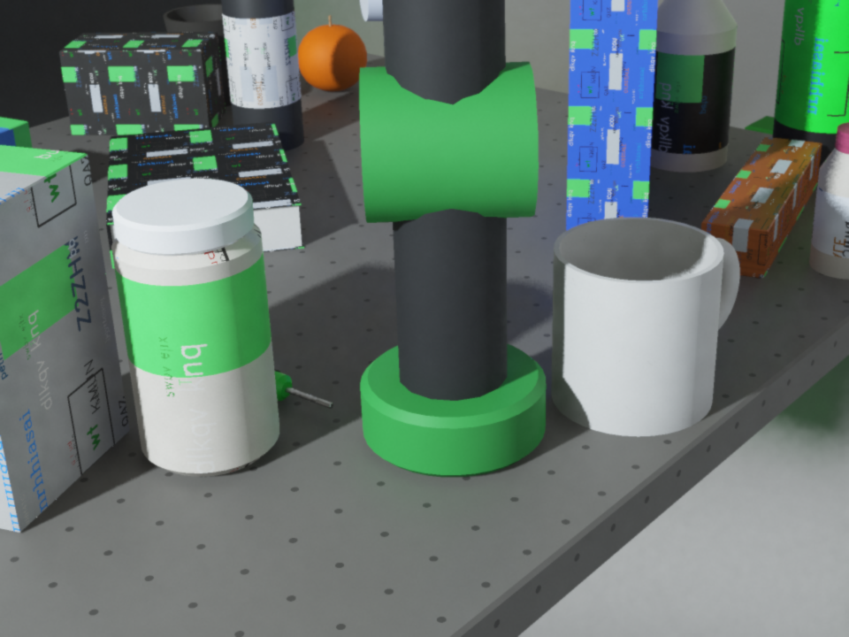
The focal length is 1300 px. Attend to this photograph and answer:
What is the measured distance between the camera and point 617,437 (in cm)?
68.1

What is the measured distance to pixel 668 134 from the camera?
1.03 metres

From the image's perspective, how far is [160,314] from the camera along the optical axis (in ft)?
2.01

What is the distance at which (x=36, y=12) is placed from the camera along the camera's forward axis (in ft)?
4.20

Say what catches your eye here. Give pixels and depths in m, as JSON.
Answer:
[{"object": "jar", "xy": [196, 325], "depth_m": 0.615}]

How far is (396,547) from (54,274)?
208 mm

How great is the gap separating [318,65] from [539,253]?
428 mm

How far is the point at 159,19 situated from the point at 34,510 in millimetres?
879

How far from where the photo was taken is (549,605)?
0.60 metres

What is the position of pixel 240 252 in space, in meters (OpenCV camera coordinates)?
(-0.087, -0.031, 0.615)

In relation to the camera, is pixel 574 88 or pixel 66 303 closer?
pixel 66 303

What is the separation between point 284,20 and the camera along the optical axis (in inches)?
42.12

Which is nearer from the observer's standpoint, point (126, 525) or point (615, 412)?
point (126, 525)

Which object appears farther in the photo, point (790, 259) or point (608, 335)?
point (790, 259)

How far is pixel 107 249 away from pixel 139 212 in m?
0.33

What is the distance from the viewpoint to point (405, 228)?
61.9 centimetres

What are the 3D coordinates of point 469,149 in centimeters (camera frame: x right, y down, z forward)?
(2.0, -7.6, 58.5)

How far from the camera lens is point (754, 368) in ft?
2.44
